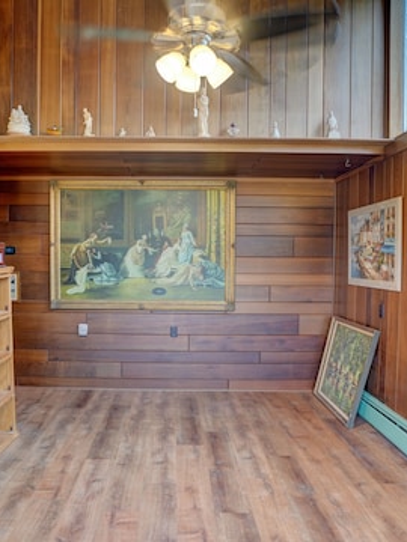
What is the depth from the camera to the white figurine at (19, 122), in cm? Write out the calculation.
Edges: (19, 105), (19, 135)
Actual span parallel to the image plane ≈ 24.7 cm
Span in the image = 135 - 105 = 30 px
Focal length ≈ 380 px
Depth = focal length · actual span / span in the image = 380 · 24.7 / 30 = 312.9 cm
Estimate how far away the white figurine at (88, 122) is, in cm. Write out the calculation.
Edges: (87, 108), (88, 136)
Actual span parallel to the image plane ≈ 24.4 cm
Span in the image = √((88 - 87)² + (136 - 108)²) = 28 px
Depth = focal length · actual span / span in the image = 380 · 24.4 / 28 = 331.1 cm
